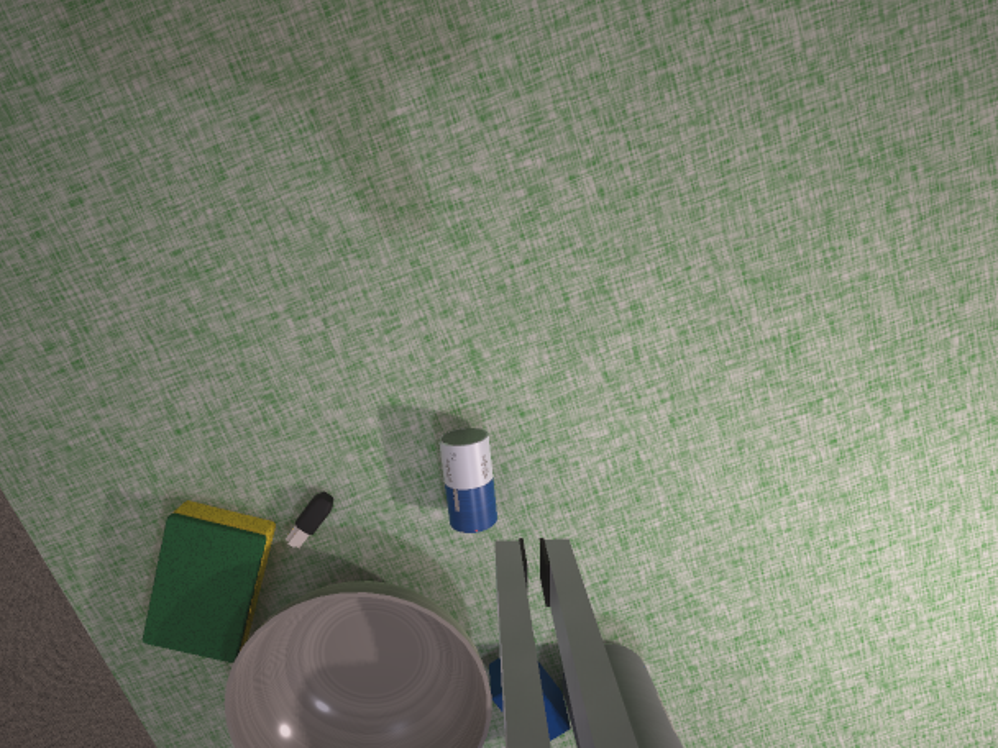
Query: In this picture, the sponge located at 207,581 is left of the gripper or right?
Result: Left.
Query: How much should the hand move up or down, in its own frame, to line up with the sponge located at 207,581?
Result: 4.6 in down.
Query: Looking at the image, how far left or right of the fingertips is the battery located at 468,479?
Result: 0.9 in left.
Query: sideways + vertical offset from gripper axis to the bowl located at 358,675
Result: 4.2 in left / 8.4 in down.
Query: Teleop here — fingers closer to the plug located at 311,519 or pixel 84,330?
Result: The plug located at 311,519.
Query: How far away is pixel 340,473 from the hand's fingertips?
Result: 8.7 in.
Query: how about pixel 370,563, up or down from the gripper axis in the gripper cam?
Result: Down.
Query: Align with pixel 370,563: left or right?
Result: Left.
